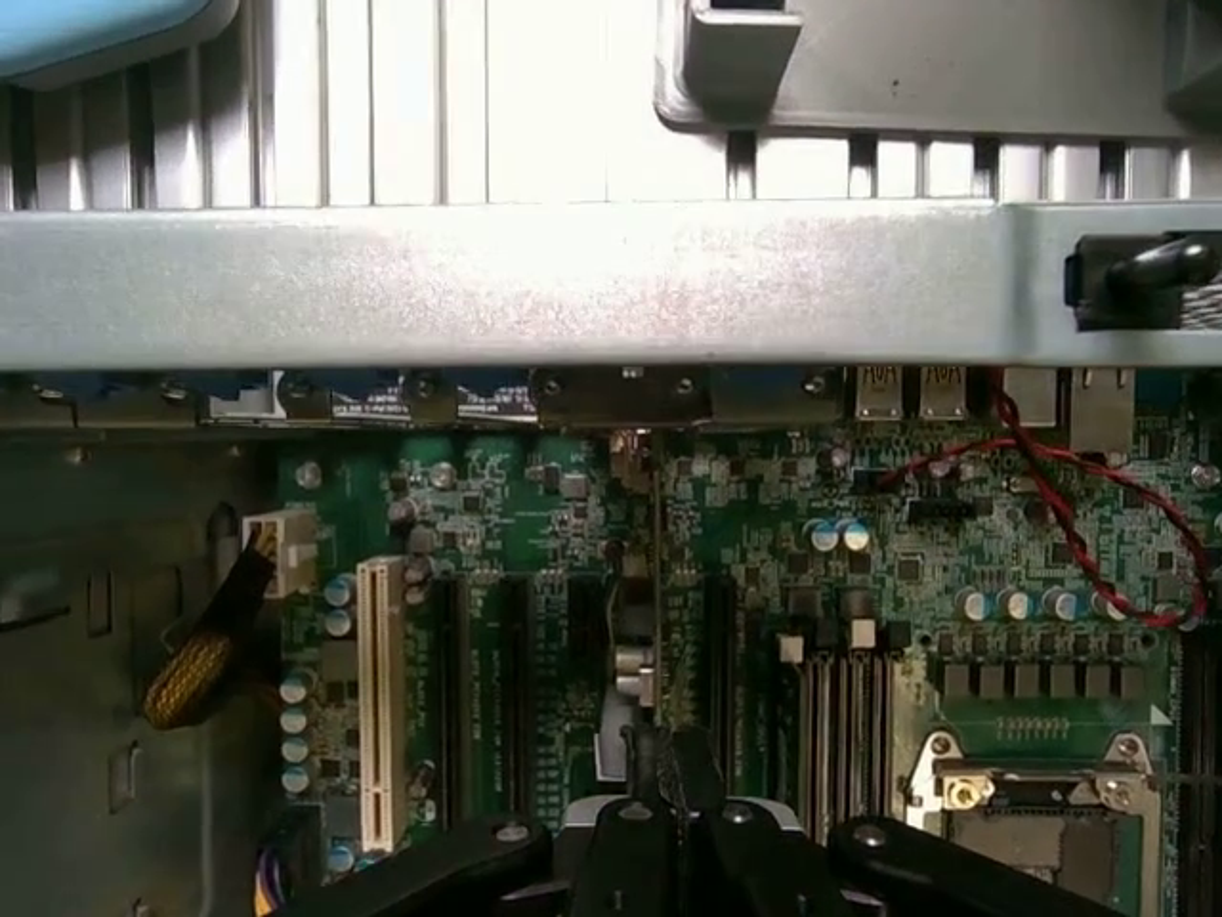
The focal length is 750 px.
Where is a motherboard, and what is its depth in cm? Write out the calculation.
Location: (888, 639)
Opposite edges: (280, 609), (1184, 652)
Size in pixels = √((1184 - 280)² + (652 - 609)²) = 905 px
True size ≈ 27.7 cm
Depth = focal length · true size / size in pixels = 750 · 27.7 / 905 = 23.0 cm
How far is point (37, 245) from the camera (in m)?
0.078
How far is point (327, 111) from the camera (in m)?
0.247
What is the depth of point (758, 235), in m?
0.076
